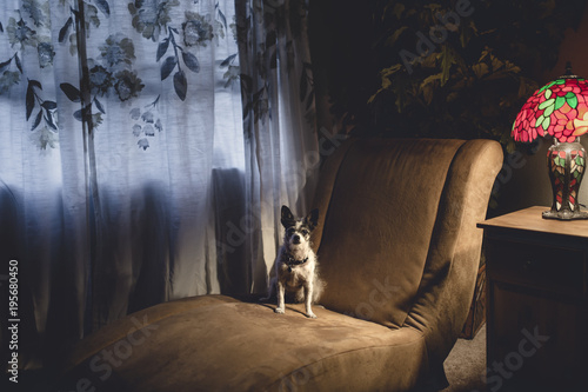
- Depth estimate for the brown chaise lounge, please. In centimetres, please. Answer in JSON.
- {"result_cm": 189}
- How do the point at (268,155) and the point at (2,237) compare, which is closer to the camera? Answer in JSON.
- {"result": "point at (2,237)"}
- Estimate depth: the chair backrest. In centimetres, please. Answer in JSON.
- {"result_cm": 190}
